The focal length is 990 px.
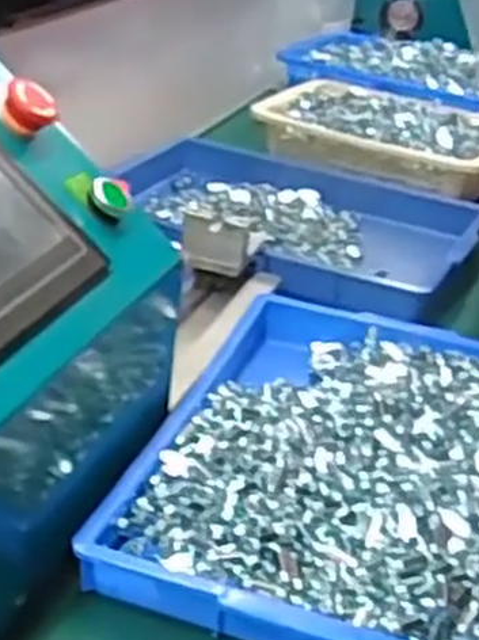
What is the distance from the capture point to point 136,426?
2.415 ft

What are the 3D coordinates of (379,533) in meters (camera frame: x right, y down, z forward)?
(0.096, 0.146, 0.671)

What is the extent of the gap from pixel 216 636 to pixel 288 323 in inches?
16.13

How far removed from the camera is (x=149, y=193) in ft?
4.19

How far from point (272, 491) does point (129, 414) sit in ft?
0.43

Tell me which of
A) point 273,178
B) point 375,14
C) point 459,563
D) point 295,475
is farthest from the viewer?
point 375,14

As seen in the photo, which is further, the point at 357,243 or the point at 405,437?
the point at 357,243

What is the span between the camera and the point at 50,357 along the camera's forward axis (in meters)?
0.56

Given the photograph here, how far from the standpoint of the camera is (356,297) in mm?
1032

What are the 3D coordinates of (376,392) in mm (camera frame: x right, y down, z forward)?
(112, 61, 823)

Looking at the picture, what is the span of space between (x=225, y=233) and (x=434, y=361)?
0.780 feet

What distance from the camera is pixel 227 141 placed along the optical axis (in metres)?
1.39

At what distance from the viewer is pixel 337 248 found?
3.857 feet

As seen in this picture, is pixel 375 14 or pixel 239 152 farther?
pixel 375 14

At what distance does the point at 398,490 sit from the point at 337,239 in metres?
0.52

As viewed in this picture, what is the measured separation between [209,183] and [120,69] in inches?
9.59

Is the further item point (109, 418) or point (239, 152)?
point (239, 152)

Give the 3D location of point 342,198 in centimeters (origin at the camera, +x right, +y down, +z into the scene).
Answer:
(12.9, -15.1, 129.4)

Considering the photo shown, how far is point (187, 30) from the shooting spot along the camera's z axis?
4.939ft

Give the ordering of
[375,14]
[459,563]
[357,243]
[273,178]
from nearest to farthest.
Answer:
[459,563] → [357,243] → [273,178] → [375,14]

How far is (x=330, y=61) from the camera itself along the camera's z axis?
62.39 inches

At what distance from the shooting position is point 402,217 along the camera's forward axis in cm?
126.2

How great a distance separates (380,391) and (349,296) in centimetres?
21.6
